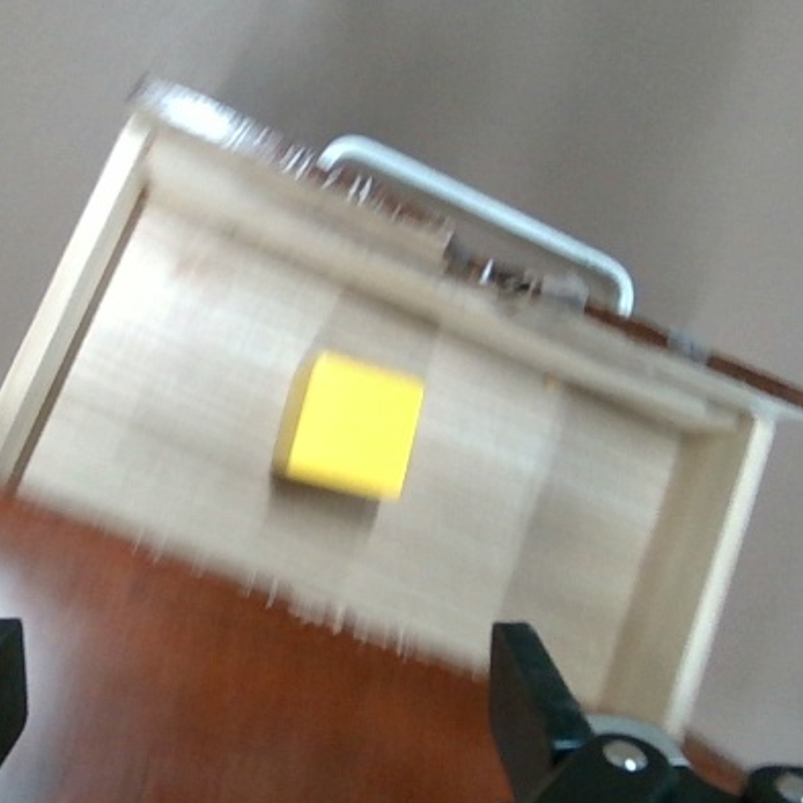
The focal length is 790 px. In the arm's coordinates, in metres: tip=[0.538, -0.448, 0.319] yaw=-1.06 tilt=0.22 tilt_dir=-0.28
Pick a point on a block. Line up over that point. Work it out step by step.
Block: at (352, 411)
Spot straight below the gripper: (217, 523)
Gap right in the image ≈ 0.056 m
Gap up in the image ≈ 0.053 m
Image right, in the arm's axes = (cos(yaw), sin(yaw)) = (cos(-1.06), sin(-1.06)) = (0.489, -0.872)
Image up, in the arm's axes = (-sin(yaw), cos(yaw)) = (0.872, 0.489)
Move = gap right * image right + gap up * image up = 0.056 * (0.489, -0.872) + 0.053 * (0.872, 0.489) = (0.074, -0.023) m
New position = tip + move = (0.538, -0.448) + (0.074, -0.023) = (0.612, -0.471) m
Length of the move = sqrt(0.074^2 + (-0.023)^2) = 0.077 m
Lined up to begin with (within 0.02 m)? 0.077 >= 0.02, so no
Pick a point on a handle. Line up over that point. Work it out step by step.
Handle: at (356, 150)
Spot straight below the gripper: (217, 523)
Gap right in the image ≈ 0.095 m
Gap up in the image ≈ 0.221 m
Image right, in the arm's axes = (cos(yaw), sin(yaw)) = (cos(-1.06), sin(-1.06)) = (0.489, -0.872)
Image up, in the arm's axes = (-sin(yaw), cos(yaw)) = (0.872, 0.489)
Move = gap right * image right + gap up * image up = 0.095 * (0.489, -0.872) + 0.221 * (0.872, 0.489) = (0.239, 0.025) m
New position = tip + move = (0.538, -0.448) + (0.239, 0.025) = (0.777, -0.423) m
Length of the move = sqrt(0.239^2 + 0.025^2) = 0.240 m
Lined up to begin with (within 0.02 m)? 0.240 >= 0.02, so no
